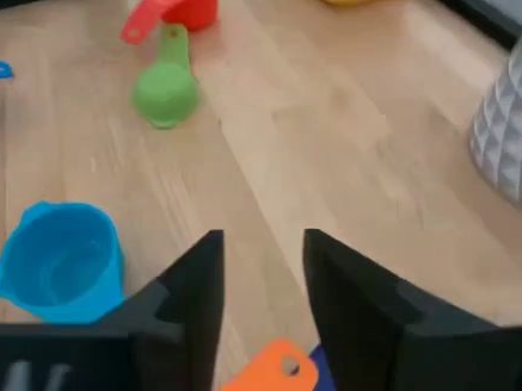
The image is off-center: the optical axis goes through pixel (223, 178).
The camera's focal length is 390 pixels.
- How would the fingertips need to move, in millimeters along the camera axes x forward, y left, z up, to reach the light blue cup? Give x, y, z.
= (158, 124, -37)
- From the gripper's fingertips, what is the position of the orange handle, in millimeters? Axes: x forward, y left, z up.
= (111, -14, -88)
